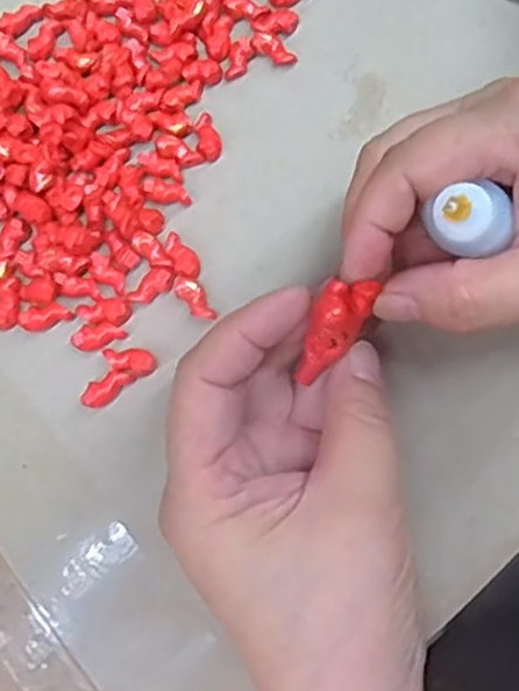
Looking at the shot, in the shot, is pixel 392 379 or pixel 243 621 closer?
pixel 243 621

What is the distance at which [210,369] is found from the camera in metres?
0.215

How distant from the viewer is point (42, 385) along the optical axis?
0.271m

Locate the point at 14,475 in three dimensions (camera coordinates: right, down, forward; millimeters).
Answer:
(-82, 42, 268)

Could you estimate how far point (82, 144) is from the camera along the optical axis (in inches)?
10.68

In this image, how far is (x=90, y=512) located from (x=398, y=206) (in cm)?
14.6

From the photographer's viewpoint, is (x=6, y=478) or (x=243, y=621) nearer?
(x=243, y=621)

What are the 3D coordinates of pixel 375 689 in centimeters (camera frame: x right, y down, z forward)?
(3.0, 8.7, 20.8)

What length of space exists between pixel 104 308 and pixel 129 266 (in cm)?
1.7

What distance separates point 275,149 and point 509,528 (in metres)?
0.157

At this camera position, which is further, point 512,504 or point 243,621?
point 512,504

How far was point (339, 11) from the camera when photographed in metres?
0.285

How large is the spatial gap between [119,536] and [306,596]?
3.30 inches

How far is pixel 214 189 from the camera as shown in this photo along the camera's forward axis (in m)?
0.277

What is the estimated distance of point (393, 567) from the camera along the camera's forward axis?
20.6cm

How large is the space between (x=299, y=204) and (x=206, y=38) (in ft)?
0.247

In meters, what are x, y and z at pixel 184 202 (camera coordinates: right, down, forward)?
(-0.028, -0.053, 0.275)

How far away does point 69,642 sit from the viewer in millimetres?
262

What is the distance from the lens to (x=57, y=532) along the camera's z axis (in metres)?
0.266

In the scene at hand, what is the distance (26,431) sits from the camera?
0.269 metres

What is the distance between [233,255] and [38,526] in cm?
11.2
